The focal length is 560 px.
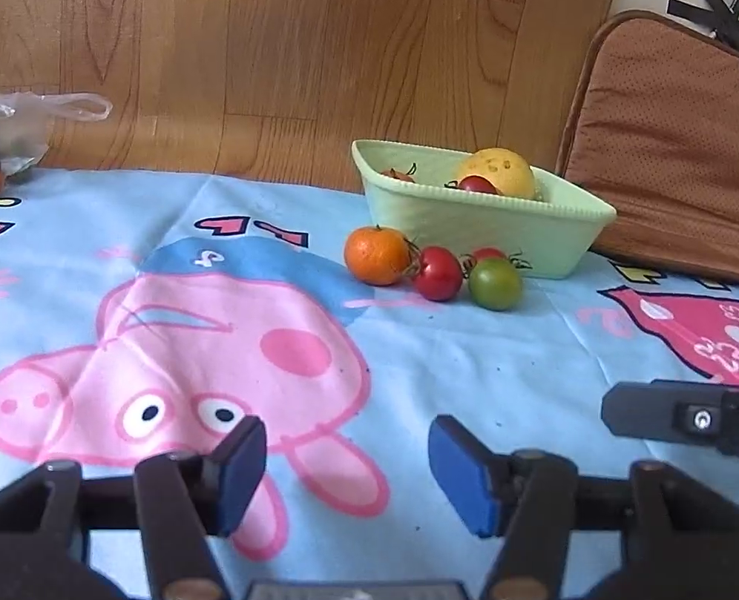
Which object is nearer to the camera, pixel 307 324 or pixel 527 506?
pixel 527 506

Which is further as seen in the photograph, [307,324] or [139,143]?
[139,143]

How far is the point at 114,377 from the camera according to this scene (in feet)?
0.652

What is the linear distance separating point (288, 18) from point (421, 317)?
325 millimetres

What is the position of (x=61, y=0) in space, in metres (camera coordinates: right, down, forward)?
(-0.298, -0.293, 0.419)

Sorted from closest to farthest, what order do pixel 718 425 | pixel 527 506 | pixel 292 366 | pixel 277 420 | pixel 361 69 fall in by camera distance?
pixel 527 506
pixel 718 425
pixel 277 420
pixel 292 366
pixel 361 69

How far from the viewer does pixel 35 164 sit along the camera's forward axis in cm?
43.3

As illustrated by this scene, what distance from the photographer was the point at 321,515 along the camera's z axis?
0.530ft

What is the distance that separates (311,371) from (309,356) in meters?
0.012

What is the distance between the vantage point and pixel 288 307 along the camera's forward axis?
0.886 feet

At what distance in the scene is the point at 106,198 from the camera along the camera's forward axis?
379 millimetres

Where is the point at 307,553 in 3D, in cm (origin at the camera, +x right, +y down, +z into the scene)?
(-1.8, 7.4, 14.8)

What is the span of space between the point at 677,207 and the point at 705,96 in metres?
0.128

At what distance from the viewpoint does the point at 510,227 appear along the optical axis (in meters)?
0.327

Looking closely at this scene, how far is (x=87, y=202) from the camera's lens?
368 mm

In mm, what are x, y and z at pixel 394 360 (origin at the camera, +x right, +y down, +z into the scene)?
(11, 27, 244)

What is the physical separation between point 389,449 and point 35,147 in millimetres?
390

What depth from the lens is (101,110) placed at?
453 millimetres

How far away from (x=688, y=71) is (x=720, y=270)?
0.223m

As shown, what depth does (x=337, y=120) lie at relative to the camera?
506mm

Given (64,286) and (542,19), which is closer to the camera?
(64,286)

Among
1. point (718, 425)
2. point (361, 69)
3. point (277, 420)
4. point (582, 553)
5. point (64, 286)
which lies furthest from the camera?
point (361, 69)

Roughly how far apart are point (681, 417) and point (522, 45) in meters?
0.437
